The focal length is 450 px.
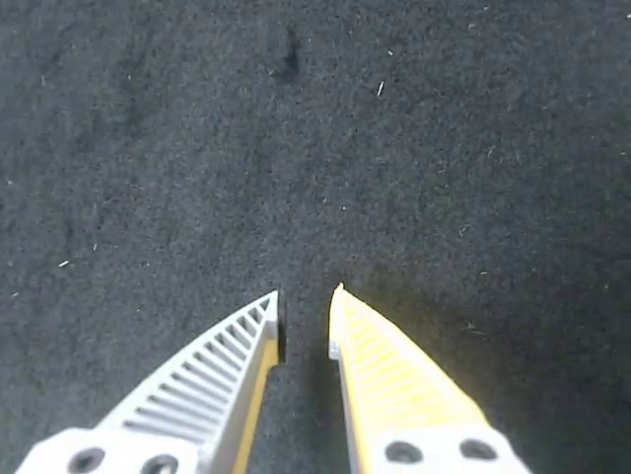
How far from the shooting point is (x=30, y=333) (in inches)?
6.08

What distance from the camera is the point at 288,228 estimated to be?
0.15 meters

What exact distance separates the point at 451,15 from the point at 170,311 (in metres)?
0.14

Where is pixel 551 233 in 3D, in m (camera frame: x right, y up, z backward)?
(0.079, -0.001, -0.144)

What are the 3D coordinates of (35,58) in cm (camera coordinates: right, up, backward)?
(-10.6, 6.7, -17.6)

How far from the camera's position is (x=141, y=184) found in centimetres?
16.1

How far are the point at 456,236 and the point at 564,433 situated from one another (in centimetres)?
6.5

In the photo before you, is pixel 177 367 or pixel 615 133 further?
pixel 615 133

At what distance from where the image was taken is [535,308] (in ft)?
0.46

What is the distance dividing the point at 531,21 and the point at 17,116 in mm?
193

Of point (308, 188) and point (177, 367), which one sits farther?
point (308, 188)

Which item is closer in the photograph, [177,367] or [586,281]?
[177,367]

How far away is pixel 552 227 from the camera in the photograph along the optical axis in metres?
0.14

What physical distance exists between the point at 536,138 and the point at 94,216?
15.5 cm

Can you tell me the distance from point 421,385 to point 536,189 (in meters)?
0.09

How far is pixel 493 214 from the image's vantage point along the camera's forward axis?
5.79 inches

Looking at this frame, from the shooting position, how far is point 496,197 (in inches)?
5.82

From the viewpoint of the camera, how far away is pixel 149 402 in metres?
0.09

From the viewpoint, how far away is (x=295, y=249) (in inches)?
5.95

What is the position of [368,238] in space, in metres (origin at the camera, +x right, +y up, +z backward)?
(0.021, -0.002, -0.149)

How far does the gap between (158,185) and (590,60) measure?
156 millimetres
